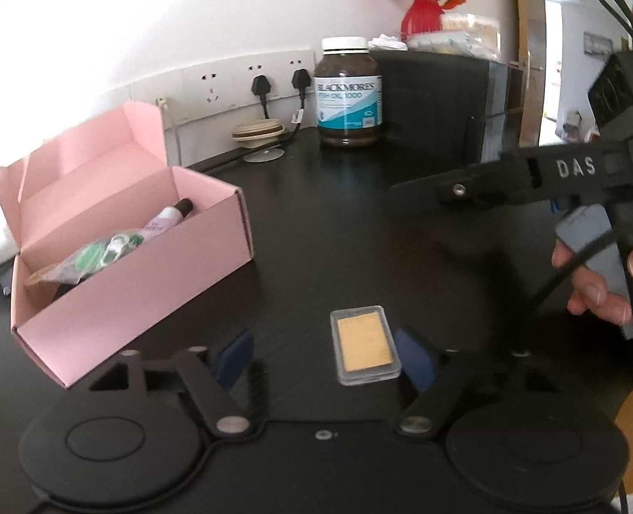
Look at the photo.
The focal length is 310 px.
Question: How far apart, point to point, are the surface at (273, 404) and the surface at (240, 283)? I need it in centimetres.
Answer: 9.6 cm

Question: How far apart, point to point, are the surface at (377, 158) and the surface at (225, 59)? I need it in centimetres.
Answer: 29.1 cm

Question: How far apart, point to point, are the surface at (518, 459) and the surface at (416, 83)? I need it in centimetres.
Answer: 47.5 cm

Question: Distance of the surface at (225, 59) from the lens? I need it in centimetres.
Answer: 41.0 cm

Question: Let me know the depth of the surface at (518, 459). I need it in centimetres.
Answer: 4.1 cm

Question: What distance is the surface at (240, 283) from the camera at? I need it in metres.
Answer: 0.211 m

